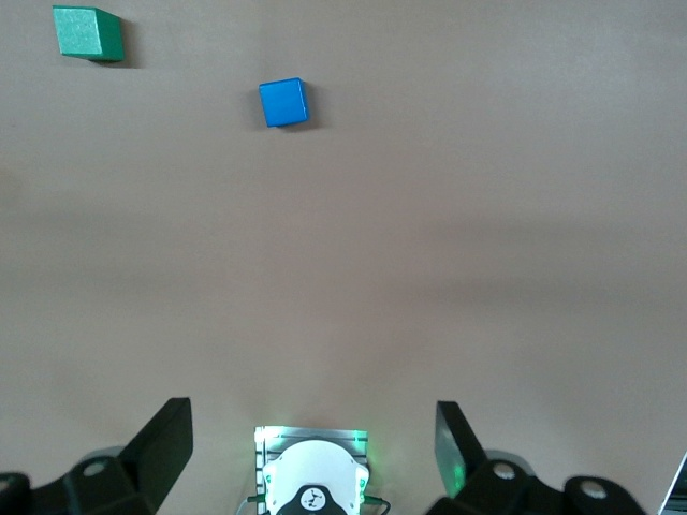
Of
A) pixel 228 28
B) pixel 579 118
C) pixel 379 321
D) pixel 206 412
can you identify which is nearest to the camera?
pixel 228 28

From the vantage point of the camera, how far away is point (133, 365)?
67.2 cm

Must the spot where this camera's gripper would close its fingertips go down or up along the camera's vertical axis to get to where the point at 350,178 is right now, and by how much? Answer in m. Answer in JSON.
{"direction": "up", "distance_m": 0.170}

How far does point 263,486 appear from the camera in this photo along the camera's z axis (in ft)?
2.489

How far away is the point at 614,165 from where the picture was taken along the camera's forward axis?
0.564 m

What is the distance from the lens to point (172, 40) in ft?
1.679

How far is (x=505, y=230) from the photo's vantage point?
59.5cm

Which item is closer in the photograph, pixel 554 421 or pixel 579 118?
pixel 579 118

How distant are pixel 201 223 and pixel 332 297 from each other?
0.718 ft

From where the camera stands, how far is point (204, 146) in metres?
0.556

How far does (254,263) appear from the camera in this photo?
24.11 inches

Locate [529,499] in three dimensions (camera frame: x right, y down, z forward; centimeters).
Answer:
(4.4, 5.7, 9.8)

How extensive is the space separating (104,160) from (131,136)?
0.171ft

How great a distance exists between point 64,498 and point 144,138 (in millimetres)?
543

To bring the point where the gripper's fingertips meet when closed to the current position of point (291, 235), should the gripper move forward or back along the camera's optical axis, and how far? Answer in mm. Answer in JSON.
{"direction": "forward", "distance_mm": 434}

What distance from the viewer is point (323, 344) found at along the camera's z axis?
25.93 inches

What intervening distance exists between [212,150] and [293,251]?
0.177 meters

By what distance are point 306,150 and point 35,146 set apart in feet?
1.199

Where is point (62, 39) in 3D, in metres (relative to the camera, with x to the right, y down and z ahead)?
(-0.323, -0.251, 0.469)

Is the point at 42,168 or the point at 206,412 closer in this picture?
the point at 42,168

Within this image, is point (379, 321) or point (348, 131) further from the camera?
point (379, 321)

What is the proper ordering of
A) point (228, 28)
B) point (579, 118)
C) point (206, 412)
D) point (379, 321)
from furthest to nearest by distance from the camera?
point (206, 412)
point (379, 321)
point (579, 118)
point (228, 28)

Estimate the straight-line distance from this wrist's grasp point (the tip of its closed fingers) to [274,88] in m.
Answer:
0.424

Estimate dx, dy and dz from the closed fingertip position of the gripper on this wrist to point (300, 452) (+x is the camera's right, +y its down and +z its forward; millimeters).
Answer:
(-67, 264, 530)

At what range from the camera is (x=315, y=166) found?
56.5 centimetres

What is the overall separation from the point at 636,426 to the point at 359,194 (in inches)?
24.83

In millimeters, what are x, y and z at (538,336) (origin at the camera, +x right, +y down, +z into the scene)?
(304, 122, 654)
